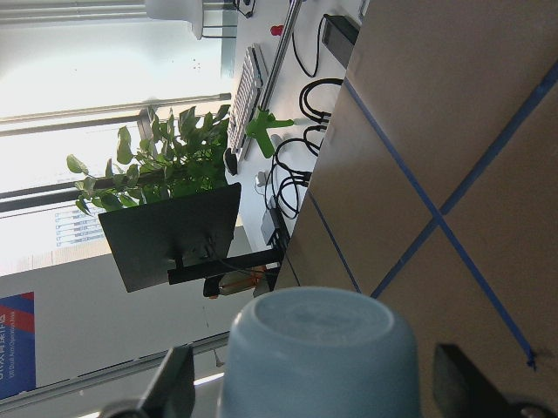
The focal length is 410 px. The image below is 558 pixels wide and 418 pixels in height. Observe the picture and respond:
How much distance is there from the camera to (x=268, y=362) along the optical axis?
116 millimetres

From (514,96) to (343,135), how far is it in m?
0.28

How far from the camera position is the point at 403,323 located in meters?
0.13

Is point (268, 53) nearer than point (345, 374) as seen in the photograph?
No

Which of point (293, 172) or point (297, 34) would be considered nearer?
point (297, 34)

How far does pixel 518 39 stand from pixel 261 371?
0.33 m

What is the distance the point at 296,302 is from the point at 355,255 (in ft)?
1.66

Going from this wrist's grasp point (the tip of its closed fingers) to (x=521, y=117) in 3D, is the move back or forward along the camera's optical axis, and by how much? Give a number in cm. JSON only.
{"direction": "forward", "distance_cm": 16.4}

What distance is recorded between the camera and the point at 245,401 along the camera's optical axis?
0.393 feet

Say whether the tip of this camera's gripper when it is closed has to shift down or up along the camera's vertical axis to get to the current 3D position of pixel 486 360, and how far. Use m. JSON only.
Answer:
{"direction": "down", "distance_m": 0.097}

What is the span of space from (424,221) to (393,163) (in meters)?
0.08

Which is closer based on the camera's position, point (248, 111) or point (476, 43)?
point (476, 43)

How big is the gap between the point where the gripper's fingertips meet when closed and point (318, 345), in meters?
0.05

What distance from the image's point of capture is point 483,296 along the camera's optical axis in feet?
1.31

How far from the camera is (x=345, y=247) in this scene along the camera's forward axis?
2.146 ft

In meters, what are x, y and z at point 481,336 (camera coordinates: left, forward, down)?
(-0.205, 0.412, 0.130)

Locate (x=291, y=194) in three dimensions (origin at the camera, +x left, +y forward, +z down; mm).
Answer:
(-26, 977, -35)

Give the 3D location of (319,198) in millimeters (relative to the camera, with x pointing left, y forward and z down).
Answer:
(-68, 711, -18)

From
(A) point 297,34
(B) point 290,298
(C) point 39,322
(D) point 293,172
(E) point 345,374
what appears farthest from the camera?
(C) point 39,322

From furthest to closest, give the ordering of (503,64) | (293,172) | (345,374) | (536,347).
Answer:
(293,172), (536,347), (503,64), (345,374)

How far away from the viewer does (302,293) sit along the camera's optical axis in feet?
0.47

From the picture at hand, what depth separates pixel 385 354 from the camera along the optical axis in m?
0.12

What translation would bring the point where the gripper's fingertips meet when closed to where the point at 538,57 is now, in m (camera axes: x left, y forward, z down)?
(-0.181, 0.141, -0.171)

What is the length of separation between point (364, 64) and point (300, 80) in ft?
1.17

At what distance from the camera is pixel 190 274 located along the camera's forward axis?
42.88 inches

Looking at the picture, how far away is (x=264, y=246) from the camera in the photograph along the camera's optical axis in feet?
4.38

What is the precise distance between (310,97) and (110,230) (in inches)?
20.46
